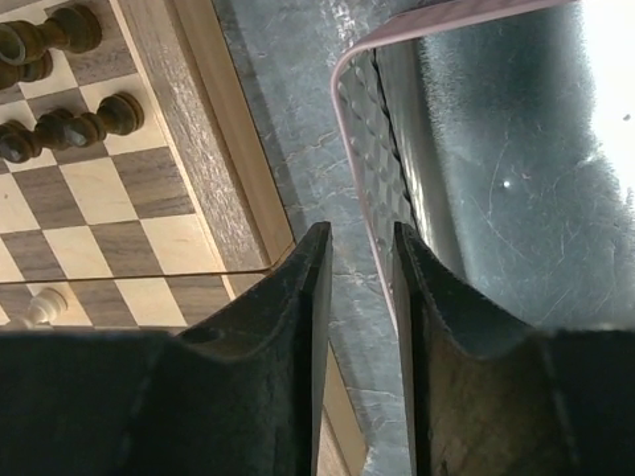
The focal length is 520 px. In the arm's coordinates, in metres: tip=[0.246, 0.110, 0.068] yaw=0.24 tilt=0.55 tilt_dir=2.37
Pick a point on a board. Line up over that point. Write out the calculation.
Board: at (154, 224)
Spot straight below the gripper: (387, 192)
Error right in the image ≈ -0.103 m
Error up in the image ≈ -0.030 m
Image right, in the arm's axes = (cos(yaw), sin(yaw)) = (cos(0.24), sin(0.24)) = (0.971, 0.238)
Image up, in the arm's axes = (-sin(yaw), cos(yaw)) = (-0.238, 0.971)
Move = error right × image right + error up × image up = -0.103 × (0.971, 0.238) + (-0.030) × (-0.238, 0.971) = (-0.093, -0.054) m
New position = tip + move = (0.246, 0.110) + (-0.093, -0.054) = (0.153, 0.056) m
Length of the move = √((-0.093)² + (-0.054)²) = 0.108 m
Already lined up (within 0.02 m)? 0.108 ≥ 0.02, so no
